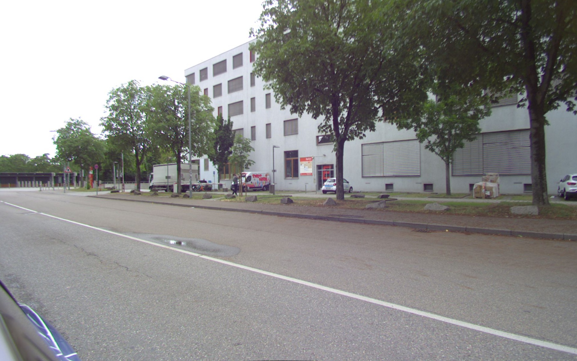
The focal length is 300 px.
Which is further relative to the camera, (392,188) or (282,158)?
(282,158)

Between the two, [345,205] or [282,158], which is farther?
[282,158]

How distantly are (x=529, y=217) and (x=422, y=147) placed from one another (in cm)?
1932

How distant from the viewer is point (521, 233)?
7.45 metres

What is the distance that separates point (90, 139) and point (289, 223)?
41061 mm

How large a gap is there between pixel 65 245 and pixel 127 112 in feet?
80.9

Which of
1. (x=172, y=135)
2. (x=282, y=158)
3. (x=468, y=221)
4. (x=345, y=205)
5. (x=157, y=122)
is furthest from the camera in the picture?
(x=282, y=158)

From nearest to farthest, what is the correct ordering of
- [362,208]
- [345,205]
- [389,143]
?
[362,208]
[345,205]
[389,143]

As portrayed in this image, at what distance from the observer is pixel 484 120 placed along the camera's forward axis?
24477 mm

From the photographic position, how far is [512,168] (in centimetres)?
2341

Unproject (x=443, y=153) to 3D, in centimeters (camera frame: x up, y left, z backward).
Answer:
(197, -1247, -2343)

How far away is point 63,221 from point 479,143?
1120 inches

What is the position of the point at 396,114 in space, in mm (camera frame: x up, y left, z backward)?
(3123, -5519, -14732)

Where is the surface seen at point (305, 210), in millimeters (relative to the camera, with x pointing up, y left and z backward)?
(-1343, -971, -13347)

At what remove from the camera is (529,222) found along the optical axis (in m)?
8.54

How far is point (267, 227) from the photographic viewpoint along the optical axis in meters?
9.68

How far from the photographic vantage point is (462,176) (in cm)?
2548

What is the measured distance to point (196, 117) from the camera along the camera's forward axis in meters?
27.1

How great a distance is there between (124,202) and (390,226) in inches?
790

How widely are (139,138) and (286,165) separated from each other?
17.4 metres

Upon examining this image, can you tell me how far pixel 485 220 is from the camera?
906 centimetres

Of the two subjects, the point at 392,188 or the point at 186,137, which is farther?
the point at 392,188

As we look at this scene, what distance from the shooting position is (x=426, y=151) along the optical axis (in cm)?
2731
